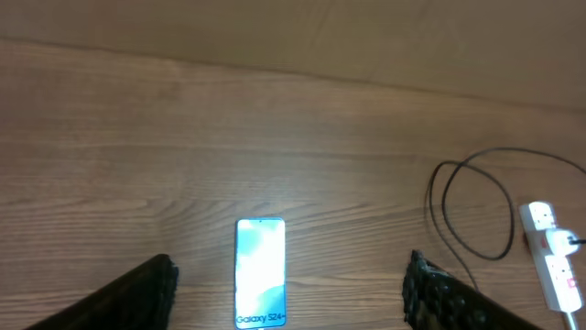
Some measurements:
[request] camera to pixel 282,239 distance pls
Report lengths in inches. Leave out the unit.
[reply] 18.7
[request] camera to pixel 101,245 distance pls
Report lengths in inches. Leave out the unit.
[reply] 16.3
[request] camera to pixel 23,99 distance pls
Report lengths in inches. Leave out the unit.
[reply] 17.5
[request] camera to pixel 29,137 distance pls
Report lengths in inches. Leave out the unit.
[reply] 17.0
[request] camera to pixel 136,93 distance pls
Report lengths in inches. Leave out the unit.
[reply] 19.4
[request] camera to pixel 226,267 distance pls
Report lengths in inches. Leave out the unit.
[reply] 17.6
